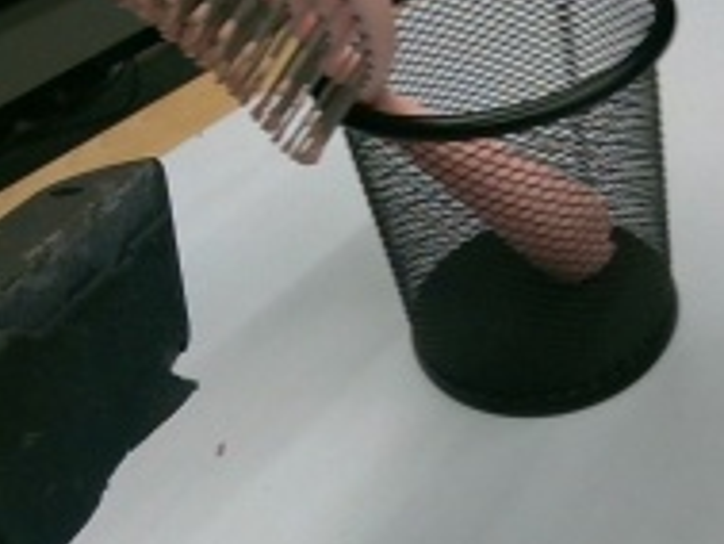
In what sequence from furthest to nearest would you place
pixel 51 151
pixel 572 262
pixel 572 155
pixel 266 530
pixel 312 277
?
pixel 51 151, pixel 312 277, pixel 266 530, pixel 572 262, pixel 572 155

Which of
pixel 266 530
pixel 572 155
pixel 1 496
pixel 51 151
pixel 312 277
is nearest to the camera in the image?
pixel 1 496

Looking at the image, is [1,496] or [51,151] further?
[51,151]

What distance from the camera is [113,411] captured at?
8.6cm

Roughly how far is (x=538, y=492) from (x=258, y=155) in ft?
0.749

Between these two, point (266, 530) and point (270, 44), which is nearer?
point (270, 44)

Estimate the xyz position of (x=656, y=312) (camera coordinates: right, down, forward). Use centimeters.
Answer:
(8.3, 1.2, 22.6)

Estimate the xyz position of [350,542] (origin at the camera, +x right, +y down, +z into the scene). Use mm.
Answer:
(-2, 69, 219)

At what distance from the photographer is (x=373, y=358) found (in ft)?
0.875

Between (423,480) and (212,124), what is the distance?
0.824ft

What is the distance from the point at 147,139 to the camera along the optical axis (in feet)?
1.505

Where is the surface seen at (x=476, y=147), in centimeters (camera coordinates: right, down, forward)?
(2.5, -2.6, 17.4)

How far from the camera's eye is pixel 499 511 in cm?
21.1

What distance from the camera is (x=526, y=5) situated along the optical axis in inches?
9.04

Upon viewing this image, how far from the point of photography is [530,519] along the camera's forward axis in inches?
8.13

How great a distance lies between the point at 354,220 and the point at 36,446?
255 mm

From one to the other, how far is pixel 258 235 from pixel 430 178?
0.163m

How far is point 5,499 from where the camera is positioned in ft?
0.238

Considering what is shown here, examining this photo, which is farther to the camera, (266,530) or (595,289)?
(266,530)

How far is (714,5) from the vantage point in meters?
0.382

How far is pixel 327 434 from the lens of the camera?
24.9 centimetres

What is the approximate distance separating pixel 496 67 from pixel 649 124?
6.1cm

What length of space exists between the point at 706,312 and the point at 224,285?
0.173m
